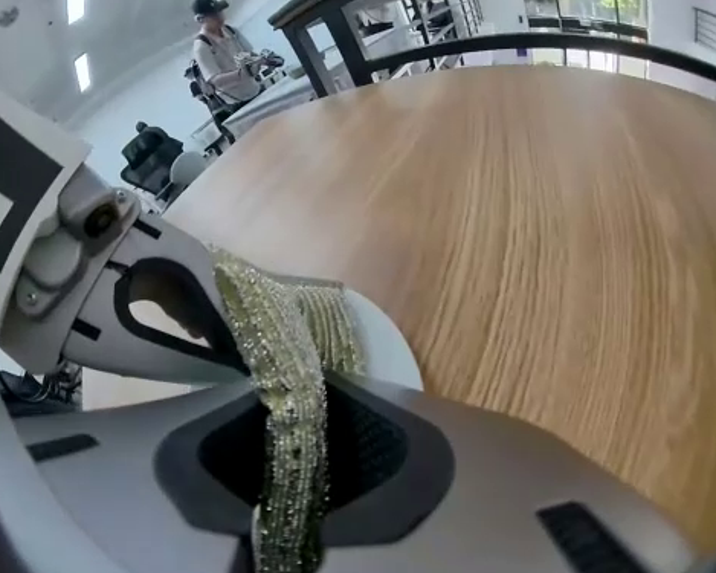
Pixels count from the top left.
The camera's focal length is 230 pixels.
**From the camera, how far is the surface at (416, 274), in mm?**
148 mm.

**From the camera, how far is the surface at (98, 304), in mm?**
65 mm.

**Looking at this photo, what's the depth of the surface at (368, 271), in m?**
0.160 m.

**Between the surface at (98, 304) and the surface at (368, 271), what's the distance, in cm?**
15.8 cm.

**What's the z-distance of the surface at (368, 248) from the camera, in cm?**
17.1 cm.

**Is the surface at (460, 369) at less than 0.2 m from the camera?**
Yes.

